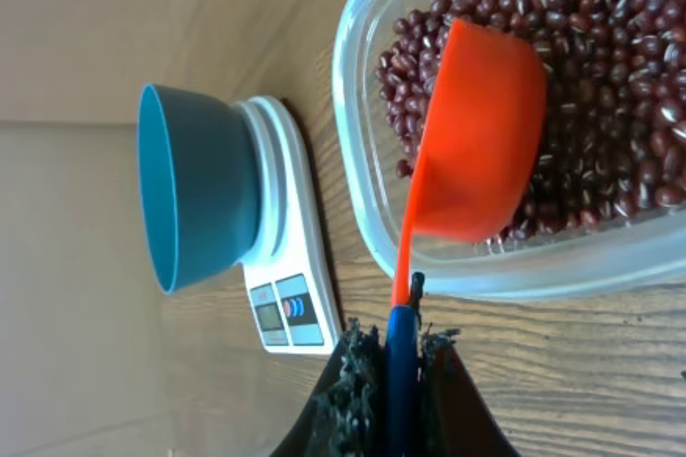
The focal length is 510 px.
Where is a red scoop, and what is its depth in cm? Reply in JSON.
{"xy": [487, 99], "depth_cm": 12.5}
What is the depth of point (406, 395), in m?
0.075
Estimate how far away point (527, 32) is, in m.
0.169
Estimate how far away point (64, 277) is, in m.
1.005
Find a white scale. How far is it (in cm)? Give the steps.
Pixel: (288, 291)
Edges: (252, 99), (302, 353)
Size in pixels = √((302 − 252)² + (353 − 99)²) = 259 px
Real size ≈ 20.8 cm
Depth = focal length × real size ÷ size in pixels = 510 × 20.8 ÷ 259 = 41.0 cm
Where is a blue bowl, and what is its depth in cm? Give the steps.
Pixel: (199, 177)
Edges: (191, 92), (207, 276)
Size in pixels = √((207 − 191)² + (276 − 92)²) = 185 px
Real size ≈ 13.7 cm
Depth = focal length × real size ÷ size in pixels = 510 × 13.7 ÷ 185 = 37.8 cm
